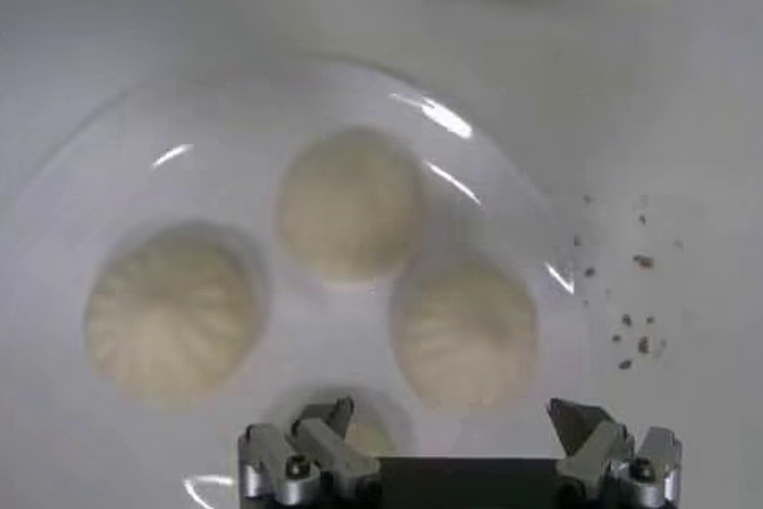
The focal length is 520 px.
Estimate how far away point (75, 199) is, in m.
0.264
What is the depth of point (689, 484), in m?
0.341
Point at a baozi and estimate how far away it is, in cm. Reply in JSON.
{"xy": [463, 329], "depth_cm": 31.3}
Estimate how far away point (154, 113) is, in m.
0.275
